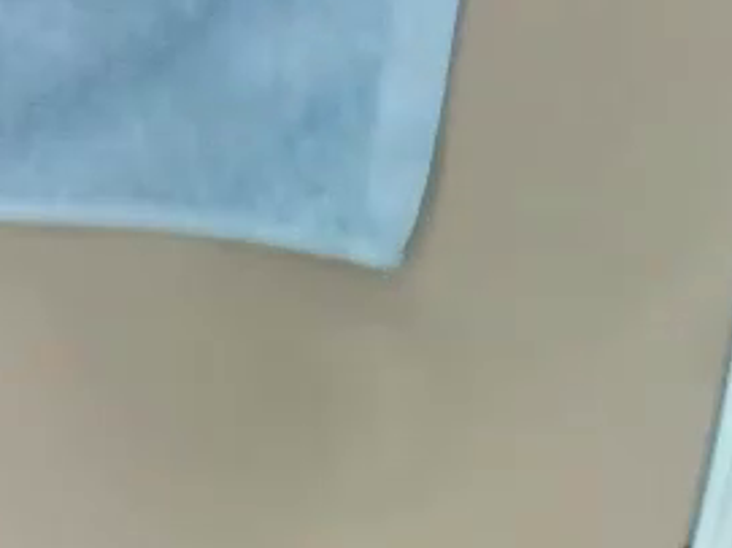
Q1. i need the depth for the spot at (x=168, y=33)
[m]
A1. Roughly 0.283 metres from the viewpoint.

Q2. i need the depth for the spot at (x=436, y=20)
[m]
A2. Roughly 0.278 metres from the viewpoint.

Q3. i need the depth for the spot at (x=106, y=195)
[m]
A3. Roughly 0.295 metres from the viewpoint.

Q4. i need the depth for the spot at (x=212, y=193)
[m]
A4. Roughly 0.293 metres from the viewpoint.

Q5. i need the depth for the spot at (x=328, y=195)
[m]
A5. Roughly 0.290 metres from the viewpoint.

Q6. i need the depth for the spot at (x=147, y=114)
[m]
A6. Roughly 0.289 metres from the viewpoint.

